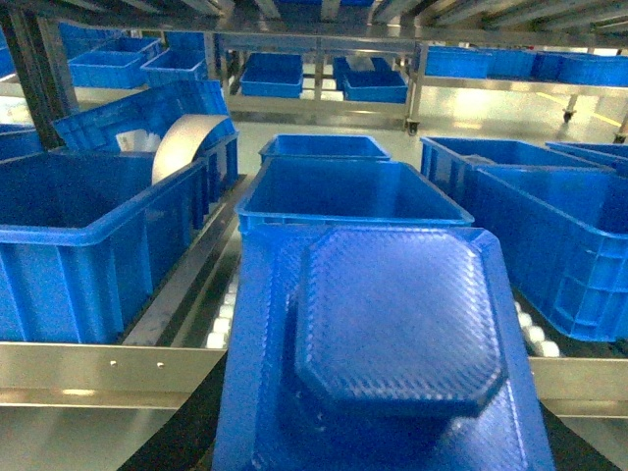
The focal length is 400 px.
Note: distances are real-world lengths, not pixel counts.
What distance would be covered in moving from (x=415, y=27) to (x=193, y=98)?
2.139 feet

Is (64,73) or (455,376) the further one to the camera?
(64,73)

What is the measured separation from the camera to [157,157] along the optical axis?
83.7cm

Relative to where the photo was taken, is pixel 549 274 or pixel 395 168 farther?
pixel 395 168

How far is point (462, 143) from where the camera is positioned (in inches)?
51.68

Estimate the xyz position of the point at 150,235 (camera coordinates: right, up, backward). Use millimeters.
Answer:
(-257, 16, -591)

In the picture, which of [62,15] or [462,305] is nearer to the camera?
[462,305]

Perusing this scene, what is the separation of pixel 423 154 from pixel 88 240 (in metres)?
1.089

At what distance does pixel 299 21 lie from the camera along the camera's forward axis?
1099 millimetres

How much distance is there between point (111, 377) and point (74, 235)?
0.190m

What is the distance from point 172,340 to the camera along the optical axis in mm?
533

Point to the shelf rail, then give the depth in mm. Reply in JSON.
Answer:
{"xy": [99, 368], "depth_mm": 481}

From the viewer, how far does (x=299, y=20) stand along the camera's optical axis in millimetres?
1098

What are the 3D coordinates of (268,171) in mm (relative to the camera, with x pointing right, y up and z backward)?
(-109, 149, -797)

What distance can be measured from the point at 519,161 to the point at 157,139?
1102mm

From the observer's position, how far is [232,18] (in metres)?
1.093

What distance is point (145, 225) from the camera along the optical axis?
0.558 metres

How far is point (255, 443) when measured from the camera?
0.223 ft
